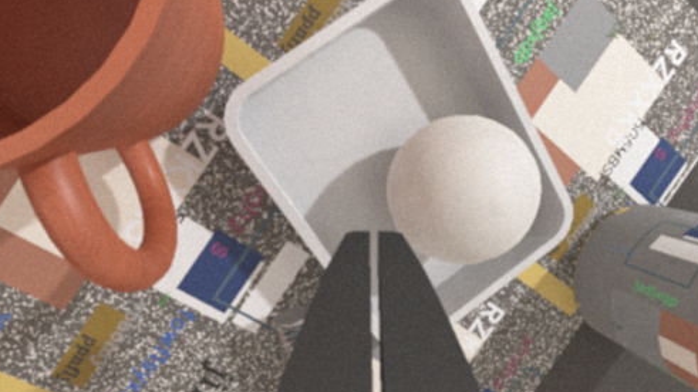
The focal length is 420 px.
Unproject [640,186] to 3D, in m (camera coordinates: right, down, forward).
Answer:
(0.153, -0.005, 0.222)

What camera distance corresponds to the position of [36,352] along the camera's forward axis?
0.549ft

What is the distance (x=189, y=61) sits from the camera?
0.327 ft

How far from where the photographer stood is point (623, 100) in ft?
0.690

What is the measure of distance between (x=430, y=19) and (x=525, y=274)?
0.133 meters

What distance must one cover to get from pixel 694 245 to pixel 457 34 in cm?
12.9

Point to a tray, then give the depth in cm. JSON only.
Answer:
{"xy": [370, 112], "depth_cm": 17.9}

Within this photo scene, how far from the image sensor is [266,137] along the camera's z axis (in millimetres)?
171

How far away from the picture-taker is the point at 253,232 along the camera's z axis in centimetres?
17.9

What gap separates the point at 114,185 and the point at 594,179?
0.727 feet

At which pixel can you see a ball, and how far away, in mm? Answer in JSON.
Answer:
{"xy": [464, 189], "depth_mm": 135}

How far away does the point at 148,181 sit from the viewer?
0.138 metres

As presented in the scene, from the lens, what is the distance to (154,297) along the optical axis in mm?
174

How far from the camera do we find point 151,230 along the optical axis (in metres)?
0.124

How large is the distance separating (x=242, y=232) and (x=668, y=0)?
23.1 centimetres

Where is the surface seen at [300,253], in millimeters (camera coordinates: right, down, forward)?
(-21, 25, 185)

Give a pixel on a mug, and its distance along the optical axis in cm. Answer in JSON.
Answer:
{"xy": [31, 56], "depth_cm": 14.7}
